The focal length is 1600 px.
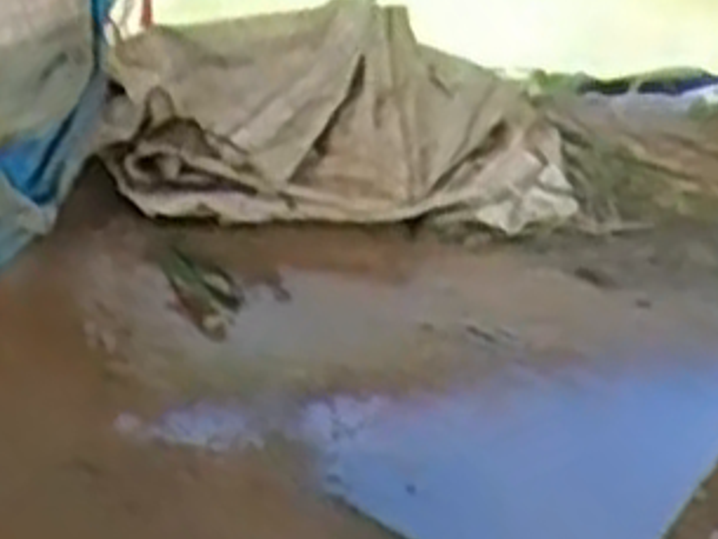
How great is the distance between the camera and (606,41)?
1.504 meters

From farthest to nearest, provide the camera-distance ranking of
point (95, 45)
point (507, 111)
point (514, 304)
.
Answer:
point (507, 111) > point (514, 304) > point (95, 45)

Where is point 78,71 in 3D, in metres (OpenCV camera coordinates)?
(-0.213, -0.151, 1.204)

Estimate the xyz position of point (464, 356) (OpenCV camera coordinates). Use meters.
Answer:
(0.082, 0.068, 1.268)

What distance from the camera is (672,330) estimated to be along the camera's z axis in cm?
130.0

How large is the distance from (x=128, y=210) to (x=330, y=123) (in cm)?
18.5

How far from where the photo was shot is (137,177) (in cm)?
131.9

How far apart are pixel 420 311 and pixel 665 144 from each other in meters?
0.361

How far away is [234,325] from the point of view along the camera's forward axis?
1.232 metres

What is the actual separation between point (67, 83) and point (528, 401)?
43.4 cm

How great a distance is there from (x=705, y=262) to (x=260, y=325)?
1.264 feet

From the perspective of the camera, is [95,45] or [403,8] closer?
[95,45]

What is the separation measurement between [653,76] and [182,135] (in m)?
0.489

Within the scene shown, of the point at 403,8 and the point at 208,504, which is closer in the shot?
the point at 208,504

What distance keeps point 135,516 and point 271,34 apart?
42.3 cm

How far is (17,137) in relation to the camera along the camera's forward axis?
121.0cm

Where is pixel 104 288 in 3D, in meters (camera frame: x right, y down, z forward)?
(-0.208, 0.016, 1.296)

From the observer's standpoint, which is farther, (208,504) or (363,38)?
(363,38)

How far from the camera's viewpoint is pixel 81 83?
1.210m

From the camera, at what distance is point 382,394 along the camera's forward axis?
124.9 cm

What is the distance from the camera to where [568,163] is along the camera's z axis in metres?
1.431

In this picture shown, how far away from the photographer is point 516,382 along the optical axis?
1.269m

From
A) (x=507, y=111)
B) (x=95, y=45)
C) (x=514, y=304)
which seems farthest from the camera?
(x=507, y=111)
